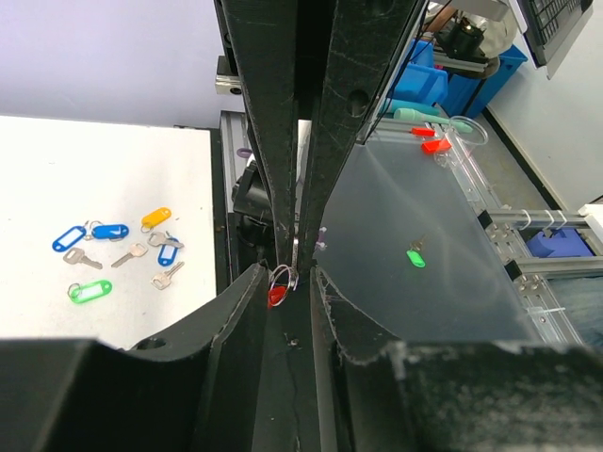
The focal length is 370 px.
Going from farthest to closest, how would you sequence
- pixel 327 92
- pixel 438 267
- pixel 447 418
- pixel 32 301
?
pixel 438 267 → pixel 32 301 → pixel 327 92 → pixel 447 418

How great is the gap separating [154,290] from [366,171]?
46.9 cm

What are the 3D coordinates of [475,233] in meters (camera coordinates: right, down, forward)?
(0.350, 0.006, 0.735)

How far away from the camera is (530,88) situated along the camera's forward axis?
2320mm

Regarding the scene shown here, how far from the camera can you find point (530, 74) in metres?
2.315

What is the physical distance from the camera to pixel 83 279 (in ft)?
1.607

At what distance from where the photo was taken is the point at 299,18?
11.0cm

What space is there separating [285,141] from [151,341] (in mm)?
87

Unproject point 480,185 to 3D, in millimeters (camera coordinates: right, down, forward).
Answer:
(402, -98, 820)

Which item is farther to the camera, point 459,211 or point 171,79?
point 459,211

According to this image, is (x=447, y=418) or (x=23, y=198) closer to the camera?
(x=447, y=418)

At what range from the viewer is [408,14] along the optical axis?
0.349 feet

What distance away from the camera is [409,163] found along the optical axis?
0.816 metres

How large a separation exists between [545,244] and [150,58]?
835mm

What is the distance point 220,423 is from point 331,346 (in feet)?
0.082

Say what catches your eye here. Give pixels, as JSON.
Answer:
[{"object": "ring", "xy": [284, 277]}, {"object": "tag", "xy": [275, 297]}]

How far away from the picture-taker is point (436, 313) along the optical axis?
1.956ft

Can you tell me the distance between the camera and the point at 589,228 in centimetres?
81.2
